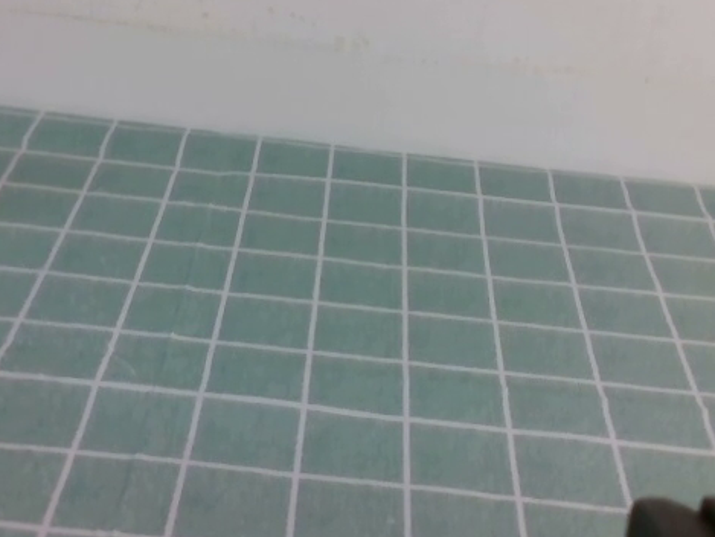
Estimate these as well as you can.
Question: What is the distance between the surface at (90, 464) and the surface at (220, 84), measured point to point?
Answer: Looks like 27.8 centimetres.

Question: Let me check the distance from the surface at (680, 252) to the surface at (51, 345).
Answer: Just about 35.8 centimetres.

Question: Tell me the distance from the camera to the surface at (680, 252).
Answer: Maybe 55.1 centimetres.

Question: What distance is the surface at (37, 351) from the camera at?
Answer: It's roughly 41.4 centimetres from the lens.

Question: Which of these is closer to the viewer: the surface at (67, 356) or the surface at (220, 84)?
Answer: Should be the surface at (67, 356).

